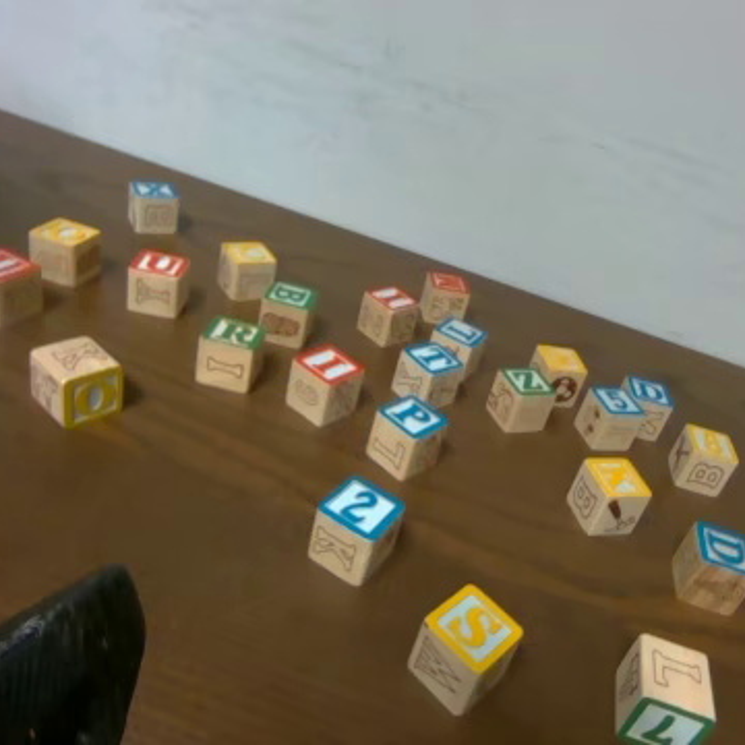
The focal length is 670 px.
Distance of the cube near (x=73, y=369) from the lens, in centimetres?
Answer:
Roughly 31.7 cm
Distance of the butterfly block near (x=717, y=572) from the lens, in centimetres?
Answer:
Roughly 33.2 cm
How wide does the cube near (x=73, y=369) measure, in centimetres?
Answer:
Roughly 4.4 cm
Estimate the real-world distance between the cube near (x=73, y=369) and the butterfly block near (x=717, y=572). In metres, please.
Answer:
Roughly 0.327 m
